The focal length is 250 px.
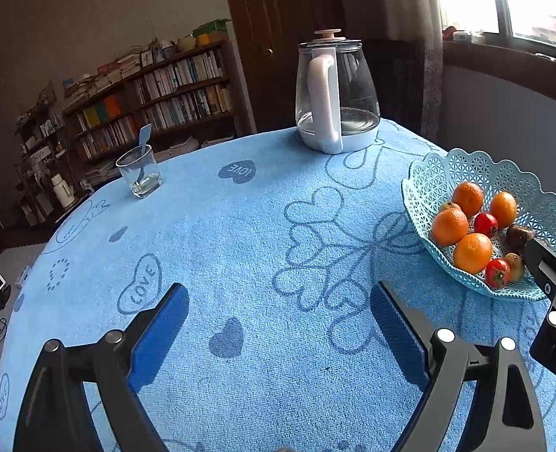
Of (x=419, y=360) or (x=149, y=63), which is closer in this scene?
(x=419, y=360)

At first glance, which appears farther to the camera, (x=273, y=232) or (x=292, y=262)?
(x=273, y=232)

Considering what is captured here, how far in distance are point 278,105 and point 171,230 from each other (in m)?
1.741

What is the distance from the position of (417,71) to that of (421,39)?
6.22 inches

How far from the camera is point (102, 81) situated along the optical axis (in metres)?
1.329

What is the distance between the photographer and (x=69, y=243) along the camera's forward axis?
0.318m

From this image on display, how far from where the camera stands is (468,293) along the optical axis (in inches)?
6.51

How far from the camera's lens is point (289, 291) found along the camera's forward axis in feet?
0.696

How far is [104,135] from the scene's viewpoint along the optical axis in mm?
1694

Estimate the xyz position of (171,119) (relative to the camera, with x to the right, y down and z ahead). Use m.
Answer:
(-0.818, -0.803, 1.656)

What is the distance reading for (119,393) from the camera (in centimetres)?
4.5

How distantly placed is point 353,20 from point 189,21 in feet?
3.771

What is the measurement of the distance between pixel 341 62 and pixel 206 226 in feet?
1.036

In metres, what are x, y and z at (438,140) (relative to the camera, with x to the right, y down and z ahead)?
(0.762, -0.395, 0.945)

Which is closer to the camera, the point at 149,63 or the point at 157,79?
the point at 149,63

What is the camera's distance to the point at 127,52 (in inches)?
49.15

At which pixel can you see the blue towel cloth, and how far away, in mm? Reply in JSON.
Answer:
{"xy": [242, 240], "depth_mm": 271}

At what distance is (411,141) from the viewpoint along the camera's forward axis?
0.381 m

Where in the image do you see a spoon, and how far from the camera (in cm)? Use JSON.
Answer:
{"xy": [140, 171], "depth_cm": 37.6}
